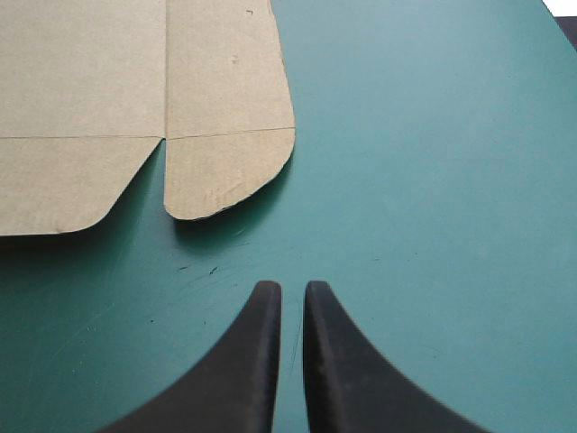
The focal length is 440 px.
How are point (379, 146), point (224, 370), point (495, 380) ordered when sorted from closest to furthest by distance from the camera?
point (224, 370)
point (495, 380)
point (379, 146)

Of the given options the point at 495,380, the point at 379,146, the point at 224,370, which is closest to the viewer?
the point at 224,370

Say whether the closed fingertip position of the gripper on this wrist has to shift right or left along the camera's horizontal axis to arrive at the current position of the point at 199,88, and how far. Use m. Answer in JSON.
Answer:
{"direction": "left", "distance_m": 0.068}

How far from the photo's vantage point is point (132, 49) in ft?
1.203

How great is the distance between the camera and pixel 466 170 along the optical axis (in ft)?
1.053

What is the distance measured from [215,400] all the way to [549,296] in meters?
0.262

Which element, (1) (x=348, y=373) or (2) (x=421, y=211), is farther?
(2) (x=421, y=211)

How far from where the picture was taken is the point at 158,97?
13.16 inches

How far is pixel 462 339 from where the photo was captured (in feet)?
0.823

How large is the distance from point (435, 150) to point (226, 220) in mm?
162

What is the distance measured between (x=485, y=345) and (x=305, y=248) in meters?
0.115

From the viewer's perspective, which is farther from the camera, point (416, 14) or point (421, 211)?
point (416, 14)

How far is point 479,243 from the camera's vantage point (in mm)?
287

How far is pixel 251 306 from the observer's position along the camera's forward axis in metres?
0.101

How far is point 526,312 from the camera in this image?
26.1 centimetres

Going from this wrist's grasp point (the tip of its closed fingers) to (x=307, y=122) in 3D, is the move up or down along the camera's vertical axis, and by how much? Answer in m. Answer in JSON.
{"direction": "up", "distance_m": 0.089}

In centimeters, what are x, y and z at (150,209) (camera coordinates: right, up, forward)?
(-9.0, -0.9, 29.2)

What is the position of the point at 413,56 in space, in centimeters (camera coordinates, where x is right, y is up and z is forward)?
(11.0, 12.2, 39.3)

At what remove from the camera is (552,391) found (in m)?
0.237

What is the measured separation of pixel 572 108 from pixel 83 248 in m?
0.377

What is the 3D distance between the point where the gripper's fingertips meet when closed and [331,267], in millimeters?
153

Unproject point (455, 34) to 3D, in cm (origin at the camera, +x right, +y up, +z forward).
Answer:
(15.4, 14.7, 41.2)

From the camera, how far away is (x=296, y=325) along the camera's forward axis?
0.817 ft

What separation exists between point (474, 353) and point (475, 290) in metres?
0.038

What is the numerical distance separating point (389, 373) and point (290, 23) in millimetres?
391

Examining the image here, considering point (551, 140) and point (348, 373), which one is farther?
point (551, 140)

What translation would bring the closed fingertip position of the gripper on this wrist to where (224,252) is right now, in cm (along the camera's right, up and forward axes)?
(-4.0, -0.3, 15.4)
